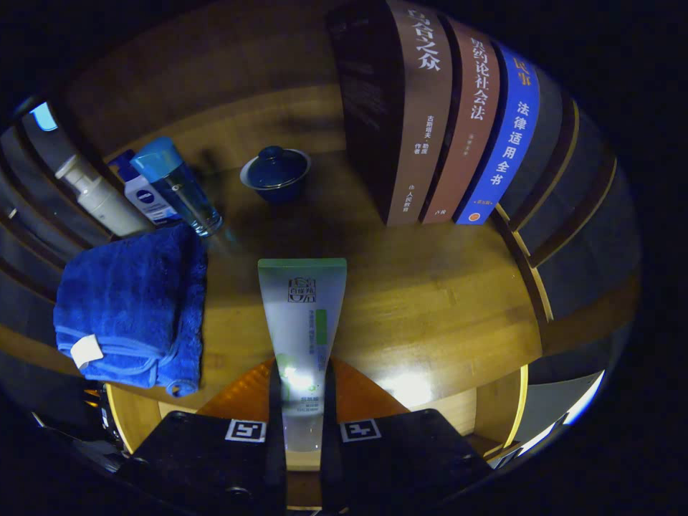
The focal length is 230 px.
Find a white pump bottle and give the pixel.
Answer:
(99, 196)

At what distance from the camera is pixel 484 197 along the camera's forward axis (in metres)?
0.196

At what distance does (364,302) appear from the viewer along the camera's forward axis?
0.655ft

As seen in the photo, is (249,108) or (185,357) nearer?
(185,357)

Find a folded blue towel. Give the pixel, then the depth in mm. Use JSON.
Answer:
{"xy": [135, 309], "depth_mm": 126}

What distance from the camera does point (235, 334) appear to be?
182 mm

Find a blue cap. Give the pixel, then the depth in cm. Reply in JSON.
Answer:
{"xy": [158, 157], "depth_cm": 12.6}

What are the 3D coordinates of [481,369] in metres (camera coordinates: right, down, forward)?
(0.131, 0.110, 0.162)

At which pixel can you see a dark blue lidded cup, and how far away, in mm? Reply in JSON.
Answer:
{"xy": [276, 172], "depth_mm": 213}

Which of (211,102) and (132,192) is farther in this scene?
(211,102)

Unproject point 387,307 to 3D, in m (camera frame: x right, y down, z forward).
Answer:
(0.038, 0.048, 0.197)

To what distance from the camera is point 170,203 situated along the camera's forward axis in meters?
0.175

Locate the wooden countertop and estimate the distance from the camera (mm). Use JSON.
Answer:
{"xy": [436, 309], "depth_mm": 194}

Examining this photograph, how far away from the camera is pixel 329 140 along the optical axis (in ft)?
0.957

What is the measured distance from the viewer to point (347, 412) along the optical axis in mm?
72

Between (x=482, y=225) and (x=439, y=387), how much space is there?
203 mm

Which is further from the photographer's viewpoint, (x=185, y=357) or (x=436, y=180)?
(x=436, y=180)

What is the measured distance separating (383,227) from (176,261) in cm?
20.2

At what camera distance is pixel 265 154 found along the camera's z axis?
211mm

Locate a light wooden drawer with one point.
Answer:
(142, 415)

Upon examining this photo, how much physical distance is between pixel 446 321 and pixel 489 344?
2.16 inches

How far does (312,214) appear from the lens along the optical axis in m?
0.250

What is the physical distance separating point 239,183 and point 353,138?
0.165 metres
